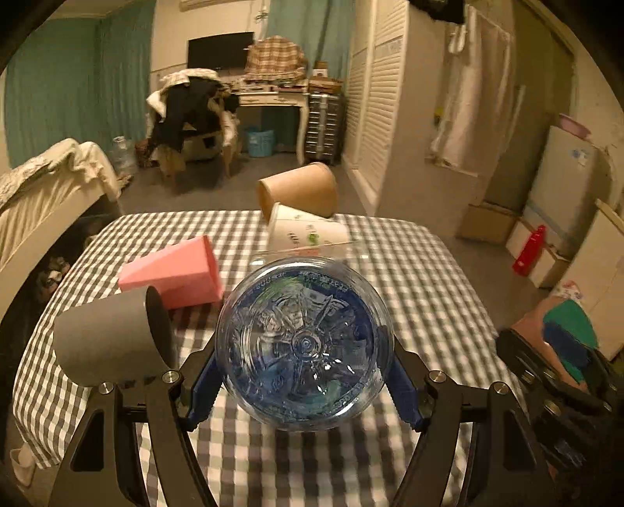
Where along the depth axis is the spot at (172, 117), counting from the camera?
114.8 cm.
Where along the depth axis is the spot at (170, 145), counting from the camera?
134.1 cm.
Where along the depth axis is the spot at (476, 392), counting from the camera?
6.1 cm.
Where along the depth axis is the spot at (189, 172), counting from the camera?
195.6 cm.
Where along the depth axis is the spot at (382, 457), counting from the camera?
12.8 cm.
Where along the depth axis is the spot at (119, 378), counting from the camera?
13.1 cm.
